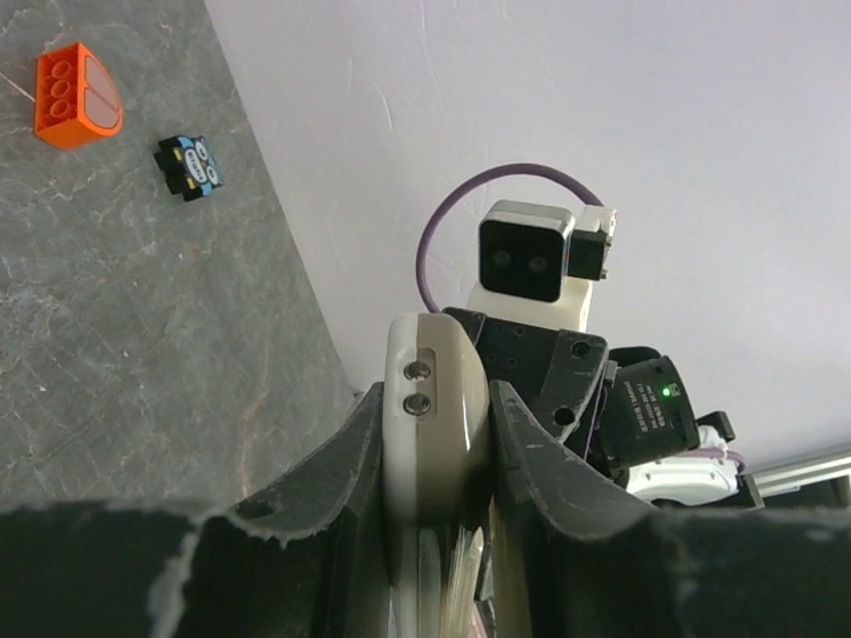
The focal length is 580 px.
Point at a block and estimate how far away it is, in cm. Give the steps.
Location: (79, 112)
Edges: (36, 107), (113, 83)
Span in pixels = sqrt((113 - 36)^2 + (107 - 83)^2) = 81 px
True span: about 4.9 cm
Distance from the camera = focal length * true span / span in pixels = 580 * 4.9 / 81 = 35.1 cm
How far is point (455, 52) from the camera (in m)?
0.717
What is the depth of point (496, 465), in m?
0.113
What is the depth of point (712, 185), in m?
0.745
